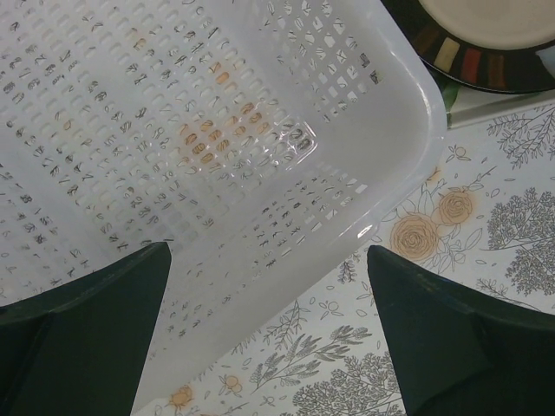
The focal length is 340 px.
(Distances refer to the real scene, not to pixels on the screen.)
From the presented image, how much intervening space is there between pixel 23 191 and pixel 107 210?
0.222 ft

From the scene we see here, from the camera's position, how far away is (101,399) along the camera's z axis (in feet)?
0.30

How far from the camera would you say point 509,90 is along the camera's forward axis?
228mm

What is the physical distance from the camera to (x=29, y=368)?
0.212ft

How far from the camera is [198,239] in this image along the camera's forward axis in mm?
270

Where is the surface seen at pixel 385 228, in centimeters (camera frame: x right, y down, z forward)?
(9.1, 1.4, 27.0)

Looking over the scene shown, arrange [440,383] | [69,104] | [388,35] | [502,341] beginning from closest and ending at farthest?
[502,341] → [440,383] → [388,35] → [69,104]

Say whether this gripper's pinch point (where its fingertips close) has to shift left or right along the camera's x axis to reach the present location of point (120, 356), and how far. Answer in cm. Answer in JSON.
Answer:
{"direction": "left", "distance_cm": 4.5}

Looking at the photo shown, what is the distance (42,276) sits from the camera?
0.27m

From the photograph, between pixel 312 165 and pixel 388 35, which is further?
pixel 312 165

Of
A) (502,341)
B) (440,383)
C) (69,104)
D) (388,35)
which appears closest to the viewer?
(502,341)

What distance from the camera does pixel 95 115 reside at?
0.26 meters

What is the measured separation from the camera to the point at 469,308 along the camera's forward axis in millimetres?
79

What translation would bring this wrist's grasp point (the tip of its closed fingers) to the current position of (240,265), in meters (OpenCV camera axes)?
(-0.023, 0.026, 0.123)

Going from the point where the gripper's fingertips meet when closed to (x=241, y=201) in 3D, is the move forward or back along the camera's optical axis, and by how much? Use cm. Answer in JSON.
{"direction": "forward", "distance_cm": 11.7}

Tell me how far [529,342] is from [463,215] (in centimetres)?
24.1

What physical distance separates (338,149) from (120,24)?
0.19 m

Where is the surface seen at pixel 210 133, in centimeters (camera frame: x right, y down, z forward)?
(-4.6, -5.9, 26.0)

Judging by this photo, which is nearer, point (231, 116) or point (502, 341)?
point (502, 341)

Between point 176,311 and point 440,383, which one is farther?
point 176,311

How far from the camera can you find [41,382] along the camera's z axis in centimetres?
6.8

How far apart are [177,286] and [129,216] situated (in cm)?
6.8

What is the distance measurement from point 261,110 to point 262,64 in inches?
1.34

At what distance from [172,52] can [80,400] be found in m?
0.24

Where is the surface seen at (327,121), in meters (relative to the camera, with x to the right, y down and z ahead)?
(0.043, -0.068, 0.260)

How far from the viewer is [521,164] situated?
0.27 metres

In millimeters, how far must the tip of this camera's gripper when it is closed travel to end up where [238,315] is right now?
40
